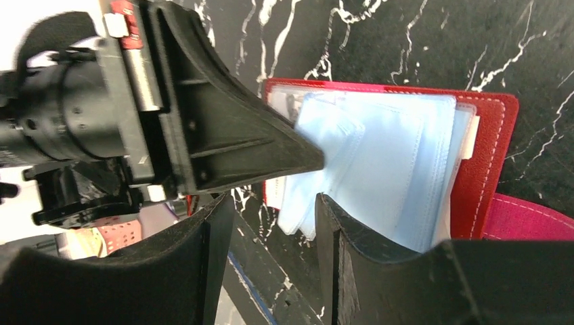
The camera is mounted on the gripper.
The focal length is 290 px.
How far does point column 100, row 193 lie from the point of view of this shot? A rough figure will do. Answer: approximately 30 cm
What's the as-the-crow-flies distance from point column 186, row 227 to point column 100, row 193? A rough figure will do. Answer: approximately 26 cm
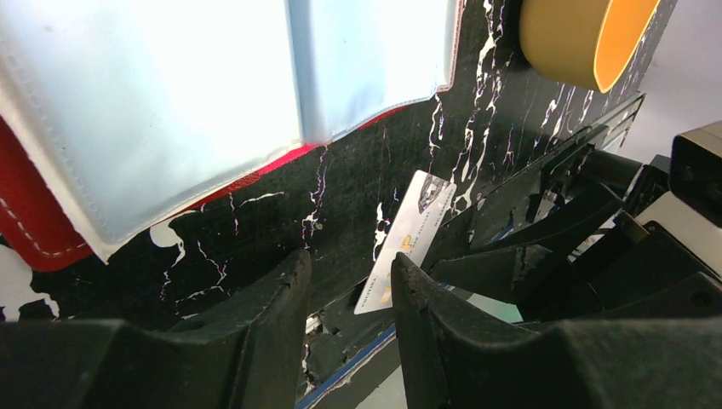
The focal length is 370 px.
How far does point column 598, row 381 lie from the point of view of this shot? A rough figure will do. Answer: approximately 3 cm
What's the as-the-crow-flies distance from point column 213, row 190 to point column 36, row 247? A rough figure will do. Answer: approximately 4 cm
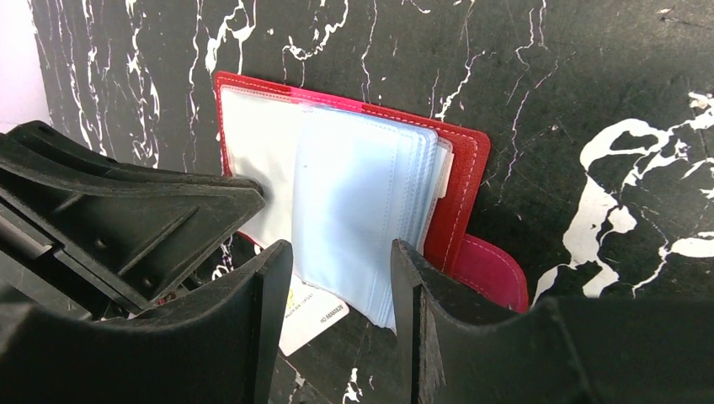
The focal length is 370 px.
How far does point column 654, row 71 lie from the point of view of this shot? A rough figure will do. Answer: approximately 10 cm
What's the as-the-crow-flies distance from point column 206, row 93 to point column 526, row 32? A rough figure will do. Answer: approximately 19 cm
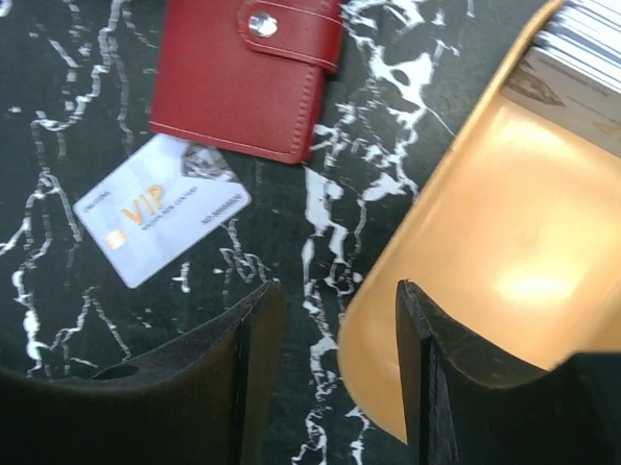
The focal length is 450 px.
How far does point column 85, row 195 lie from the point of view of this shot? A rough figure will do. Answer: approximately 25 cm
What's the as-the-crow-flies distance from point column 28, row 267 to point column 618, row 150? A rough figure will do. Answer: approximately 30 cm
